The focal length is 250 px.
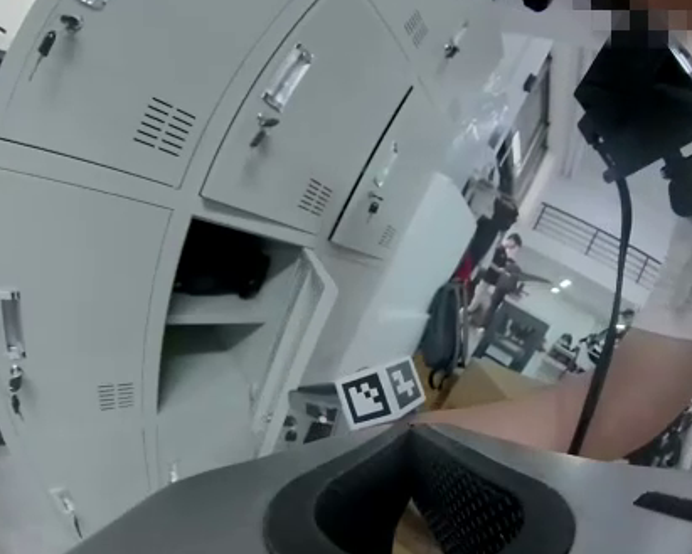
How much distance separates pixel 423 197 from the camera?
78.2 cm

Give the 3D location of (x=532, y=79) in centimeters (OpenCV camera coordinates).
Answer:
(169.4, -202.5, 175.3)

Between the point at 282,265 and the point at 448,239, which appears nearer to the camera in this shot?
the point at 282,265

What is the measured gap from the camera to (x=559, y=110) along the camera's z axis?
3.272m

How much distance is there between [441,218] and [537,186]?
5.840 m

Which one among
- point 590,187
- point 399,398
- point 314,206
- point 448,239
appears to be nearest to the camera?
point 399,398

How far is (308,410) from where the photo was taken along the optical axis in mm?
337

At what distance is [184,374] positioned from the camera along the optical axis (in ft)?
2.000

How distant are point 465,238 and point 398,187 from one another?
0.568 meters

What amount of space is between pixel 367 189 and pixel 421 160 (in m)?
0.225

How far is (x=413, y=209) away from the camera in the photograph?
0.775 m

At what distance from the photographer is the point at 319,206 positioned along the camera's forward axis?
0.538 meters

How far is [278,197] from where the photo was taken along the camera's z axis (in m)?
0.465

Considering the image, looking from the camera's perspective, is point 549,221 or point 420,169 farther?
point 549,221

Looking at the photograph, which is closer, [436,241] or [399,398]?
[399,398]

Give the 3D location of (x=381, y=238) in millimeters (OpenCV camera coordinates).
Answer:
(99, -112, 726)

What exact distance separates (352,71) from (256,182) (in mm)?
274

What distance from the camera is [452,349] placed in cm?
108.1

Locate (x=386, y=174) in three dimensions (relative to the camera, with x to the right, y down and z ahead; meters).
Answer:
(0.094, -0.259, 0.616)

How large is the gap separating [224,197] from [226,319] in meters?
0.303

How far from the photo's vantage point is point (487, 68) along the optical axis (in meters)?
0.661

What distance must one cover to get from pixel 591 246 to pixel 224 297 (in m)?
6.905

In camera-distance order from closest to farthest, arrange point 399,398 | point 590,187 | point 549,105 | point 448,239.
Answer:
point 399,398
point 448,239
point 549,105
point 590,187
